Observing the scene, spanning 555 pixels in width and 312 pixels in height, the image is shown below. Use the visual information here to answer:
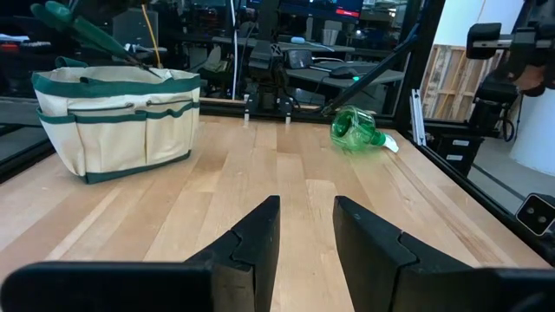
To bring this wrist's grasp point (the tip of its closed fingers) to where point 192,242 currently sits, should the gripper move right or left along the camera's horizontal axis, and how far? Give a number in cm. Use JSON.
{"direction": "left", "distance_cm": 10.9}

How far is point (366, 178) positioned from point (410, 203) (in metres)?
0.09

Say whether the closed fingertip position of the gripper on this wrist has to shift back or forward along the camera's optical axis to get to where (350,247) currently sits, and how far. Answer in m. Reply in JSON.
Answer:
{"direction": "back", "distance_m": 0.024}

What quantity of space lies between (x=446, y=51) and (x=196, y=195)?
367.6 cm

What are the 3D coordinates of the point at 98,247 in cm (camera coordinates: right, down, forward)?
(-19.5, 9.5, 29.9)

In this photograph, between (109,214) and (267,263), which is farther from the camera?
(109,214)

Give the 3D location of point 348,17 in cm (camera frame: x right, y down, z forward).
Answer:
(54.8, -113.3, 224.0)

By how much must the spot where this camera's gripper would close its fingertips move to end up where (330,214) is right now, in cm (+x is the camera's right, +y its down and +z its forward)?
(6.1, 5.9, 28.4)

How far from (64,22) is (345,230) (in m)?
0.42

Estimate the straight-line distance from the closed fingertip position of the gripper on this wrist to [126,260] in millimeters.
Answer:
259

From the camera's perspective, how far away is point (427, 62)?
702mm

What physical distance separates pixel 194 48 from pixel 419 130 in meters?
2.60

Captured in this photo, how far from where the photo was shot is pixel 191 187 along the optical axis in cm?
42.2

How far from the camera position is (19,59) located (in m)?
1.83

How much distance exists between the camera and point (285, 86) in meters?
0.72

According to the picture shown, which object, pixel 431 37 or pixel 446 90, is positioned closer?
pixel 431 37

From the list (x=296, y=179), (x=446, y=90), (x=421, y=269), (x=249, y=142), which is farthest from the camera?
(x=446, y=90)

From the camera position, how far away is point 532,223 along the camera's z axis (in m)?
0.39

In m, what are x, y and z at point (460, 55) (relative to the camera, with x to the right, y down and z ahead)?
(2.069, -1.183, 3.192)

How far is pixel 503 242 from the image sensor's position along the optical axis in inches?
14.75

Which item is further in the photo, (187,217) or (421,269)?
(187,217)

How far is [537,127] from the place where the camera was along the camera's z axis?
2857 mm

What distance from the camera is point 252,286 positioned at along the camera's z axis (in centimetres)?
5.7

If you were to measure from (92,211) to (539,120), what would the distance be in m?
3.85

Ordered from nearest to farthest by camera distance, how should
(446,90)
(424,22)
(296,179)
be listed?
1. (296,179)
2. (424,22)
3. (446,90)

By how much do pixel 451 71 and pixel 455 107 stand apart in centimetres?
46.8

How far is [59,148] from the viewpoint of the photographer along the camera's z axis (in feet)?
1.18
